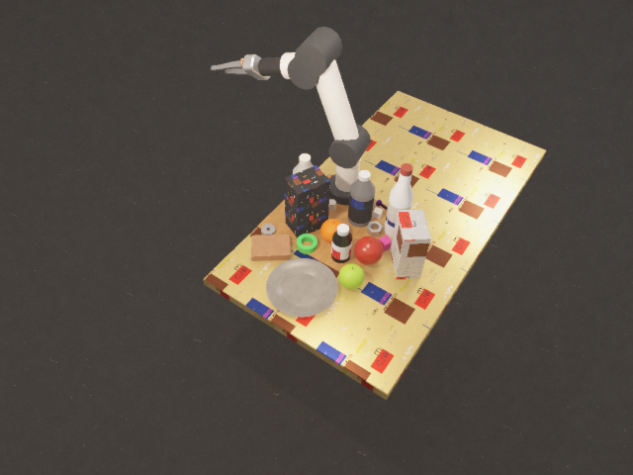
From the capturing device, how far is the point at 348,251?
4.714 feet

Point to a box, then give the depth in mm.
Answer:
[409,243], 1324 mm

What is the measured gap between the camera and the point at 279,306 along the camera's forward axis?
135.4 centimetres

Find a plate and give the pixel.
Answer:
(302,287)

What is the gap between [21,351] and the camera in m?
1.997

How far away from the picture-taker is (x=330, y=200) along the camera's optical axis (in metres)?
1.577

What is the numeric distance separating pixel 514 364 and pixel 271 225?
1082mm

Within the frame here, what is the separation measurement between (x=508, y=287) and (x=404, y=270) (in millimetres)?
997

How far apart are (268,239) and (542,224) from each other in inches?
58.56

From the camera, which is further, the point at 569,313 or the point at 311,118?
the point at 311,118

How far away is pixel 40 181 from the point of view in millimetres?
2559

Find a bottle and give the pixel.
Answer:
(399, 198)

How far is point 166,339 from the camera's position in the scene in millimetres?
2041

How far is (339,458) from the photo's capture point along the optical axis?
1777mm

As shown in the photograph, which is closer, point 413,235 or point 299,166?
point 413,235

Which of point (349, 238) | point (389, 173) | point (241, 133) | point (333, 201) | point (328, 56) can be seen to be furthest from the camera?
point (241, 133)

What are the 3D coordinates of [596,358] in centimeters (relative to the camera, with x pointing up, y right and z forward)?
(-44.1, 102.1, 203.0)

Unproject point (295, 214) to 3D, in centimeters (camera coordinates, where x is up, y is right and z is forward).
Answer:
(6.1, -5.5, 145.3)

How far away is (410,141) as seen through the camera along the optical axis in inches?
70.58

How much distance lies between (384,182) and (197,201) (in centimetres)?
111.3
